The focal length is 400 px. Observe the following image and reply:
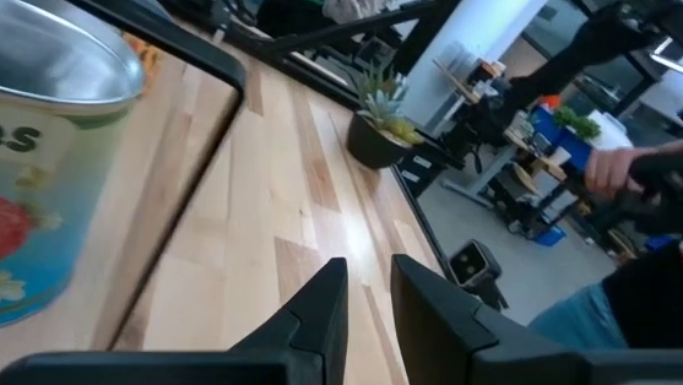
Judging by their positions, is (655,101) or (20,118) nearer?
(20,118)

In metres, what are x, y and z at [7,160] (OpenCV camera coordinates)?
(-0.085, -0.008, 0.098)

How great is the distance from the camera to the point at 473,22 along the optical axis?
379.7cm

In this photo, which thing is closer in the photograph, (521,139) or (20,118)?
(20,118)

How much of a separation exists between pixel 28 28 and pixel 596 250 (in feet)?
18.29

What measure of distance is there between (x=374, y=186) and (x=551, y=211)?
3.56m

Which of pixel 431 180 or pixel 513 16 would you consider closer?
pixel 431 180

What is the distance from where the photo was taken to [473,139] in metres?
0.89

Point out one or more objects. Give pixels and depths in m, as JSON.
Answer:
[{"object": "tomato can", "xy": [20, 163], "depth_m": 0.101}]

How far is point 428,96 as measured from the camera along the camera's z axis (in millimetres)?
3892

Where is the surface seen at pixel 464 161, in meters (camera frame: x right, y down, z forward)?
(0.285, -0.072, 0.935)

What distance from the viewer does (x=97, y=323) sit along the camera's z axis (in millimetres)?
166

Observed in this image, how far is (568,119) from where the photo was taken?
3.33 m

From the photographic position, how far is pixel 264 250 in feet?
1.06

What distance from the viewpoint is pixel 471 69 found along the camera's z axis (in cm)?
376.8

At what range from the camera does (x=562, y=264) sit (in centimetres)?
366.8

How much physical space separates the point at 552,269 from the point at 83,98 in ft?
12.55

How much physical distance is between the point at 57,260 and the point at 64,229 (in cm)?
1.8
